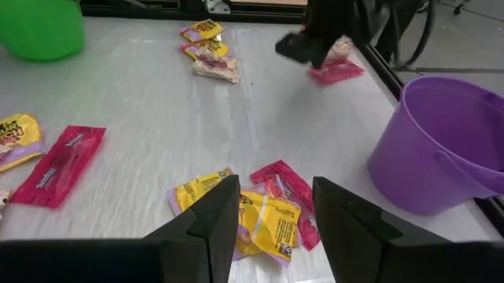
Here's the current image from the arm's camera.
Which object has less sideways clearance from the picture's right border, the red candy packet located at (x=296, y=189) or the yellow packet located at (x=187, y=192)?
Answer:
the red candy packet
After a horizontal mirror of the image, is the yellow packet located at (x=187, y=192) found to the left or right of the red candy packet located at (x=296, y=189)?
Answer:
right
